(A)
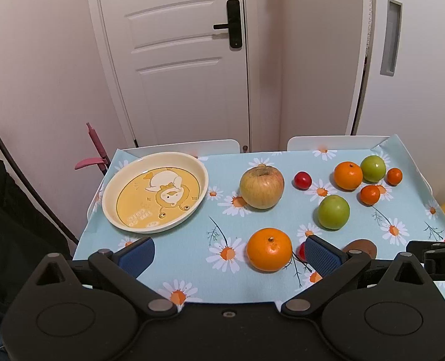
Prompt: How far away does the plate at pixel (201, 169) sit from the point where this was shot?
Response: About 17.3 inches from the camera.

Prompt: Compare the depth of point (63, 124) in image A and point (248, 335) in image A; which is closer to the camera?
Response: Point (248, 335) in image A is the nearer one.

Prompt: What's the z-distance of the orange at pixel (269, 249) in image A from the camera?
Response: Depth: 11.3 inches.

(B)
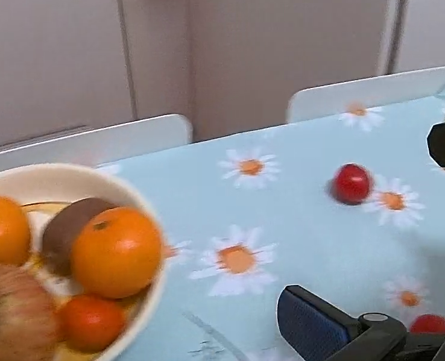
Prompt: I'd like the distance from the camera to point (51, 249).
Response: Point (51, 249) sits about 11.3 inches away.

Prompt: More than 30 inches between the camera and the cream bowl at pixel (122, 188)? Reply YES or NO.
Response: NO

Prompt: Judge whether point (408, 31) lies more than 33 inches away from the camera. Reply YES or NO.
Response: NO

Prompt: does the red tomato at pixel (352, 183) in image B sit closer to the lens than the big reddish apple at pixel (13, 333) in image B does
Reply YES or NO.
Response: NO

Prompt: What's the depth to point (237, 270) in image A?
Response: Looks like 12.4 inches.

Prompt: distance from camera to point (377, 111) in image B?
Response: Maybe 19.1 inches.

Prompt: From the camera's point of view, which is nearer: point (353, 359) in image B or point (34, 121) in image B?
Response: point (353, 359) in image B

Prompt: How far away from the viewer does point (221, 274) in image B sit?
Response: Roughly 12.8 inches.

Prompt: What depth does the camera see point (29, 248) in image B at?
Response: Looks like 11.9 inches.

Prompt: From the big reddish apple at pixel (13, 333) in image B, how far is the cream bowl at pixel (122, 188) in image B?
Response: Straight line: 6.1 inches.

